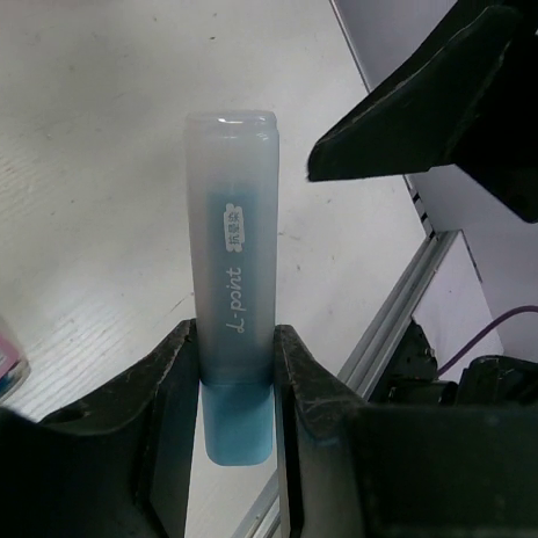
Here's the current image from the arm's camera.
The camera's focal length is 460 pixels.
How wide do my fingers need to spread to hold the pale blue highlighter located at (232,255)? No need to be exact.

Around 0.02 m.

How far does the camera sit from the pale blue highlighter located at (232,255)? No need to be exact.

Around 0.12 m.

